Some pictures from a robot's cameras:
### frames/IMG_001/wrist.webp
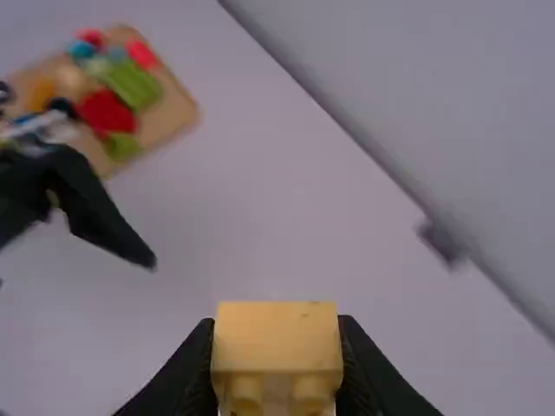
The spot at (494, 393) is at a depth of 36 cm.
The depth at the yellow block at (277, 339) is 8 cm.
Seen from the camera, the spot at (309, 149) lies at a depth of 49 cm.
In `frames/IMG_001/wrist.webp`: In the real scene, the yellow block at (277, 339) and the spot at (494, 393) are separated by 40 cm, point to point.
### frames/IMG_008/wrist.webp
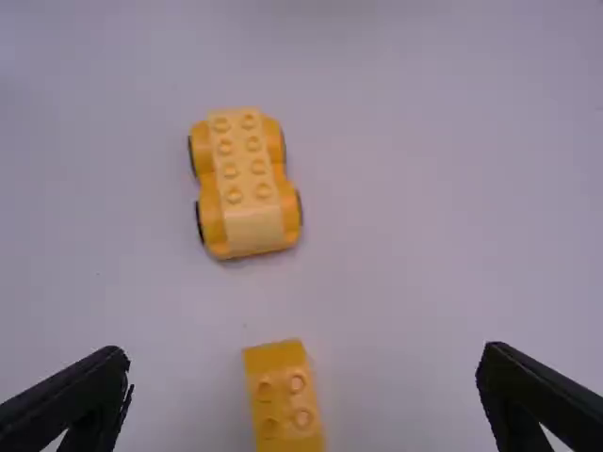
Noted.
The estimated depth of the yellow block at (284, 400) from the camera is 18 cm.
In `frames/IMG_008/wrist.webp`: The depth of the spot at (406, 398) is 21 cm.
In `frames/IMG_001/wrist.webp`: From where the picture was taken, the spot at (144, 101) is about 51 cm away.
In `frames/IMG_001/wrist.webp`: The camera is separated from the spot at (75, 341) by 40 cm.
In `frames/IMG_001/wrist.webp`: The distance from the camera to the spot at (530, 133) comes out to 29 cm.
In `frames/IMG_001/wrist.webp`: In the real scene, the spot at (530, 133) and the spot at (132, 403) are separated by 35 cm, point to point.
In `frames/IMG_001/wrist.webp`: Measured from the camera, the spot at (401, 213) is 45 cm away.
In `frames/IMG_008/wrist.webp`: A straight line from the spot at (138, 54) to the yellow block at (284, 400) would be 28 cm long.
